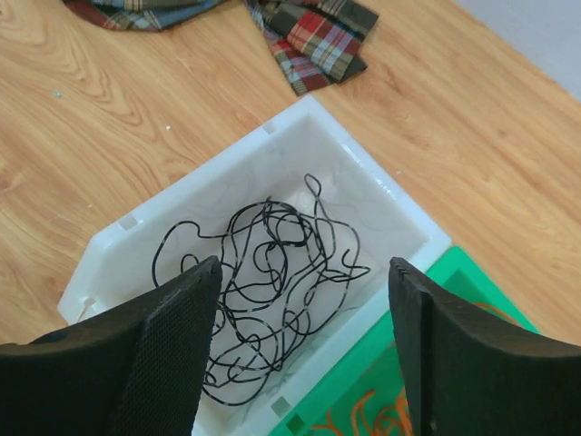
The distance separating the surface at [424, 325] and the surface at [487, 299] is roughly 0.128 m.
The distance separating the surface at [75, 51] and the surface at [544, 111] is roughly 0.410 m.
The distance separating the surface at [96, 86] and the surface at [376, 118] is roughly 0.220 m.
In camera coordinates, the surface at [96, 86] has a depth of 0.305 m.
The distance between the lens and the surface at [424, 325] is 0.096 m.
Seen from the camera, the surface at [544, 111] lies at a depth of 0.351 m.
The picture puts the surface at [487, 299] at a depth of 0.201 m.
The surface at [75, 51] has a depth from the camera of 0.313 m.
